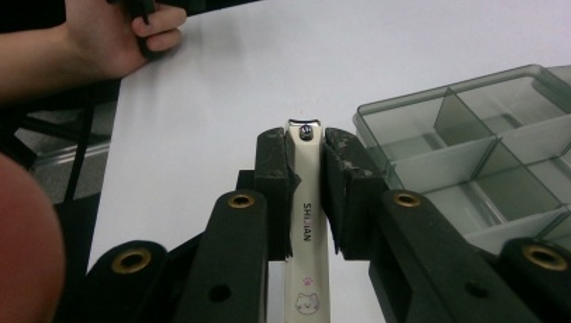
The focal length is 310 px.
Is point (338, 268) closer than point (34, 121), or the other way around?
point (338, 268)

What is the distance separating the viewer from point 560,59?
0.873ft

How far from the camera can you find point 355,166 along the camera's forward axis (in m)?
0.081

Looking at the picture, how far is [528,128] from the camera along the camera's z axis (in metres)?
0.170

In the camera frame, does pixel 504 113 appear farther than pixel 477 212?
Yes

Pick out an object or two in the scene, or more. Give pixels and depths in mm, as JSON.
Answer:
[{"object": "nail clipper", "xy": [304, 204], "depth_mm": 96}]

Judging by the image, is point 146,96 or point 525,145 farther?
point 146,96

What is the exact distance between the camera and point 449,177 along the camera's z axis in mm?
189

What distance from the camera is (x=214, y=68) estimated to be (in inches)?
12.61

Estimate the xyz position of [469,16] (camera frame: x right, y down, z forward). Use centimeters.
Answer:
(19.8, -15.7, 32.9)

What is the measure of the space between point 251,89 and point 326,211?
21.7 centimetres

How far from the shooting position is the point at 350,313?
0.158 meters

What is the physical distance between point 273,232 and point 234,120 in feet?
0.642

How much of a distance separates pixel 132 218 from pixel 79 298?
177 millimetres

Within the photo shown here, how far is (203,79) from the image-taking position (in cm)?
30.9

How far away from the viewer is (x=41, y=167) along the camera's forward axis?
1.221 metres

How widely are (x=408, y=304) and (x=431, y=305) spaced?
0.013 meters

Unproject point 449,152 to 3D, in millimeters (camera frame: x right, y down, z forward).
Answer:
(90, -5, 168)
